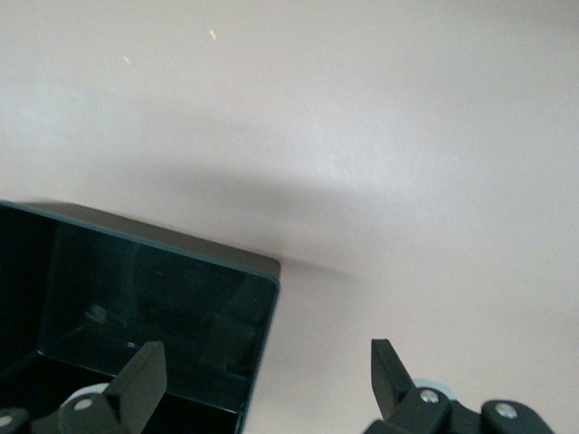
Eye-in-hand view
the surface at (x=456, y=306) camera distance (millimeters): 431
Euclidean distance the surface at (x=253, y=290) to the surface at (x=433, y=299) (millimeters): 226
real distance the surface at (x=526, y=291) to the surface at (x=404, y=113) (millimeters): 262
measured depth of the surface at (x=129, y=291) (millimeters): 467
